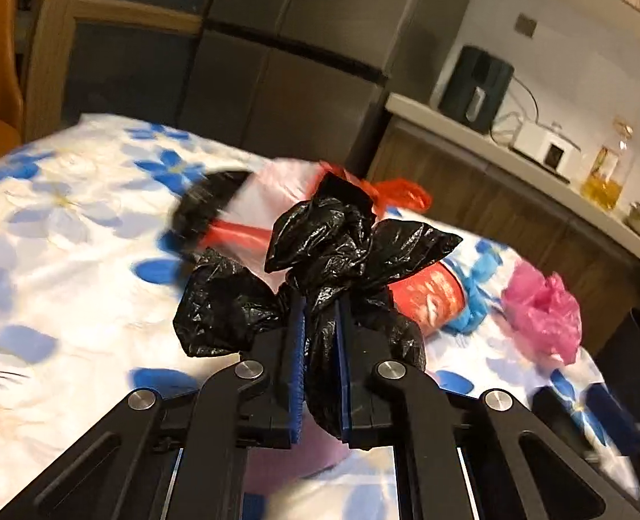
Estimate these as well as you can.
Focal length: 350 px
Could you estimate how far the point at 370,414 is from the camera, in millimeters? 72 mm
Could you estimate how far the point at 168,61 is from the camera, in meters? 1.036 m
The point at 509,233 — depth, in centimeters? 89.2 cm
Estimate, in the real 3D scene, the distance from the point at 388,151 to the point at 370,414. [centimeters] 99.7 cm
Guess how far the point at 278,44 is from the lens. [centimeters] 88.4 cm
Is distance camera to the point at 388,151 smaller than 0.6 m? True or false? false
